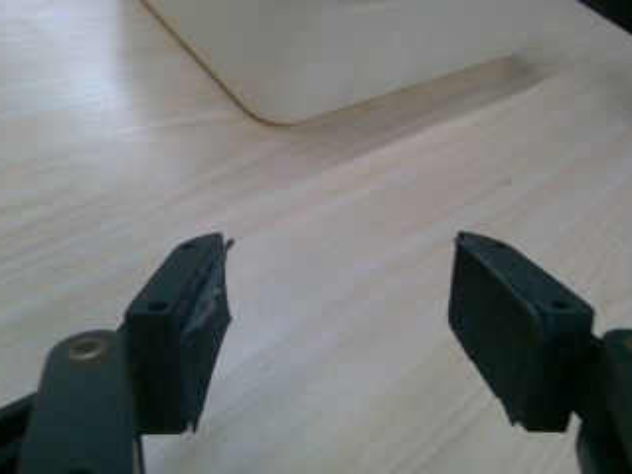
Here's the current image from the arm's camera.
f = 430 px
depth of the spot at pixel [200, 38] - 0.227 m
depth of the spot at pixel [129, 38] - 0.240 m
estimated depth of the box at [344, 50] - 0.204 m
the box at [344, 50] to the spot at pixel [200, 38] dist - 0.081 m
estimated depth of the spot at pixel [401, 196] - 0.226 m
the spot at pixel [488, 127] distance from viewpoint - 0.291 m
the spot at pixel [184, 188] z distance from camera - 0.189 m
